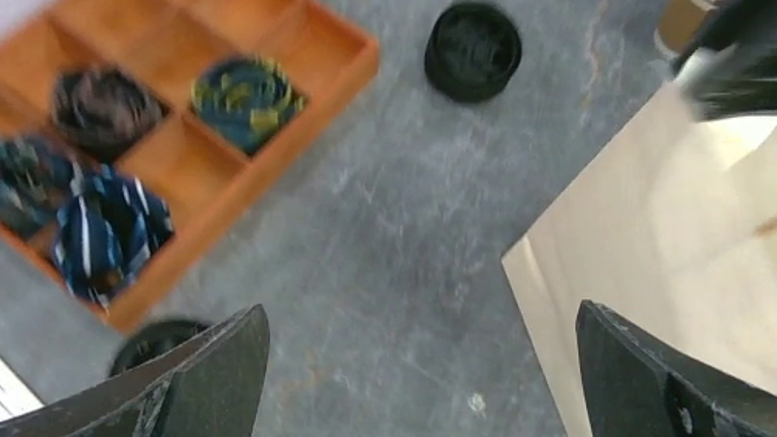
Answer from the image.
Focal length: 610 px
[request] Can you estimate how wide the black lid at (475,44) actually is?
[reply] roughly 8.7 cm
